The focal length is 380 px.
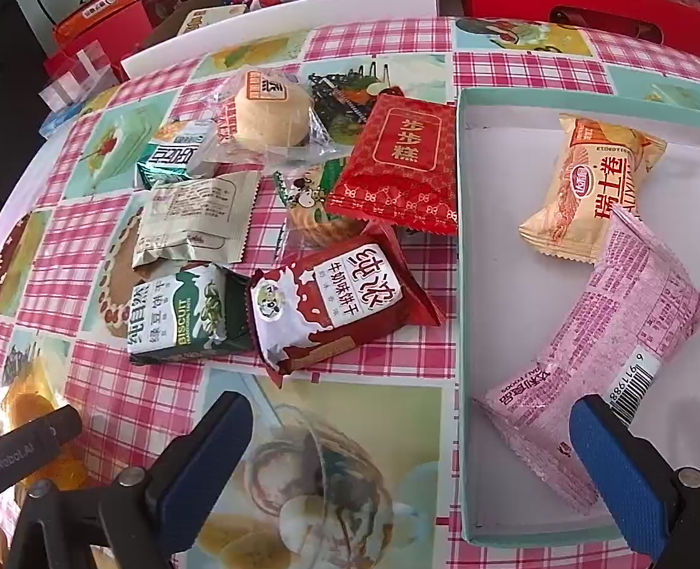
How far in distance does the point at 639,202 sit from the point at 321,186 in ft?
0.591

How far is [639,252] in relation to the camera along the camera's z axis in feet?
0.366

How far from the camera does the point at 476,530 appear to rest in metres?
0.122

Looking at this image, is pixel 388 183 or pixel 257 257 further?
pixel 257 257

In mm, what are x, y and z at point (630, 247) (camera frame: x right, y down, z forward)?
(104, -14, 115)

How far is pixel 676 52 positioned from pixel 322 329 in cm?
40.2

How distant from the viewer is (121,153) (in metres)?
0.300

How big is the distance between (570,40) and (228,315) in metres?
0.332

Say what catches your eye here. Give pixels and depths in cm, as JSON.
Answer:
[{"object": "pink pack", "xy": [595, 343], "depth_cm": 10.9}, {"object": "yellow roll pack", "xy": [595, 187], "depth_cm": 13.9}, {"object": "green biscuit pack", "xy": [184, 321], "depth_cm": 17.0}, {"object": "red milk-biscuit pack", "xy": [333, 305], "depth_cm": 15.8}]

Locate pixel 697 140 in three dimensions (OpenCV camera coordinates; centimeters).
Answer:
(23.7, -10.4, 17.0)

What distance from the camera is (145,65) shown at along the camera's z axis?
38.7 centimetres

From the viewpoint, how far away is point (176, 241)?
20.8 centimetres

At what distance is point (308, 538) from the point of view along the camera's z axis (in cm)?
13.7

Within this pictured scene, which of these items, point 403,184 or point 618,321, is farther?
point 403,184

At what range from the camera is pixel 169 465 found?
0.073 m

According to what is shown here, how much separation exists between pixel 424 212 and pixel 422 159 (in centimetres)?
3.5

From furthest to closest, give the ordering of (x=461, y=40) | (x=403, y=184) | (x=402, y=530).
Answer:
1. (x=461, y=40)
2. (x=403, y=184)
3. (x=402, y=530)

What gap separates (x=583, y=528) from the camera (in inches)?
4.23
